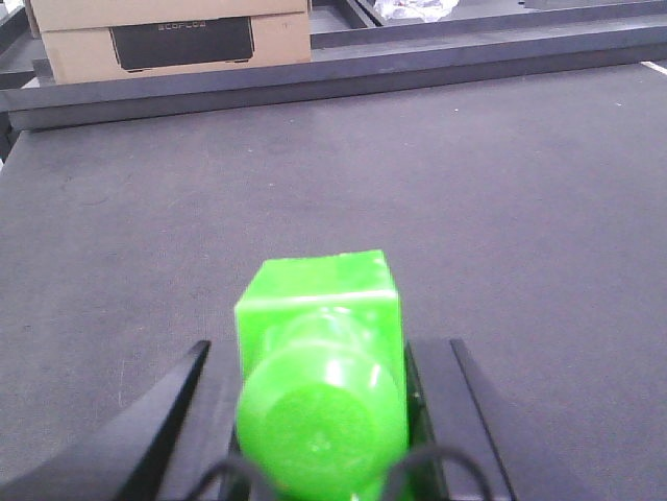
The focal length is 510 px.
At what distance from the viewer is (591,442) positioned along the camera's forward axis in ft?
1.49

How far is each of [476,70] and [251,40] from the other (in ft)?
1.49

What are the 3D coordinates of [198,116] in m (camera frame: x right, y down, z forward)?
(-0.232, -0.216, 0.989)

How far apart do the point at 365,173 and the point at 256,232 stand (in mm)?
214

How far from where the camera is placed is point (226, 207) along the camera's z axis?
2.494 feet

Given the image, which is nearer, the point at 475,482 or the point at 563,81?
the point at 475,482

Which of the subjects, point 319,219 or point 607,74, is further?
point 607,74

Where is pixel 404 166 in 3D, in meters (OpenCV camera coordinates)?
(0.136, -0.102, 0.834)

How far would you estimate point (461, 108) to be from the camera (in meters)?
0.99

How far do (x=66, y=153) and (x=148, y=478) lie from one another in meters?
0.93

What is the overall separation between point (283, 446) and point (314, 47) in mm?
1217

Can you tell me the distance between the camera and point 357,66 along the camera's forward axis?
1.00 meters

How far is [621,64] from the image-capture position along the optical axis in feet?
3.72

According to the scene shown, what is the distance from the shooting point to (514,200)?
2.462 ft

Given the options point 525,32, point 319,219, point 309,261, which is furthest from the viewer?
point 525,32

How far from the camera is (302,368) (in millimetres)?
88

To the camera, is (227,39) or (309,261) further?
(227,39)

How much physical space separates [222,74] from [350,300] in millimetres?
937

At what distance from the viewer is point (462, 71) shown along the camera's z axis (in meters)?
1.05

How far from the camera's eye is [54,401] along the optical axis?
20.00 inches

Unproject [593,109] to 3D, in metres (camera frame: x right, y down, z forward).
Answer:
(0.509, -0.225, 0.974)

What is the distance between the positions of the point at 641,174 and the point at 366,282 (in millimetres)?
841

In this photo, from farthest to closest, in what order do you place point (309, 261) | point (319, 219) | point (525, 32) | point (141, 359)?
point (525, 32)
point (319, 219)
point (141, 359)
point (309, 261)
